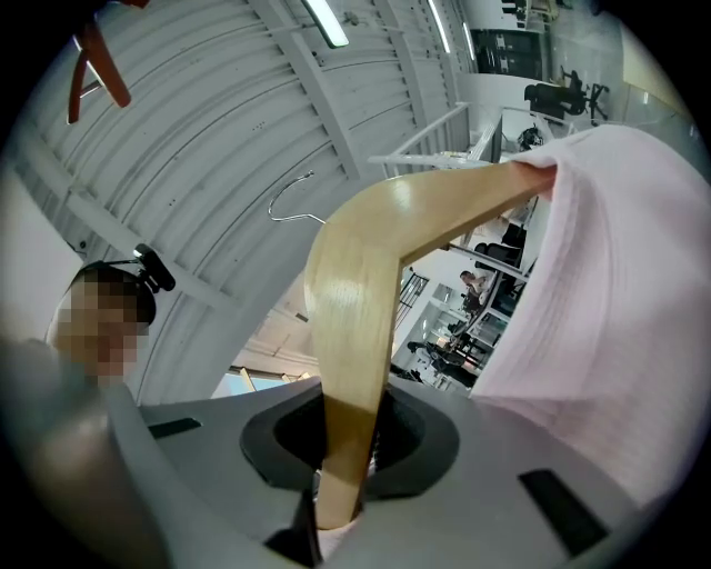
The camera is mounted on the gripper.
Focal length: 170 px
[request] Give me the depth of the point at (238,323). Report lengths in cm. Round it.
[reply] 142 cm
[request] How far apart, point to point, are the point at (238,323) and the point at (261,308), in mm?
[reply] 275 mm
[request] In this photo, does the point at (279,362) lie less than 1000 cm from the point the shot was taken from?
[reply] Yes
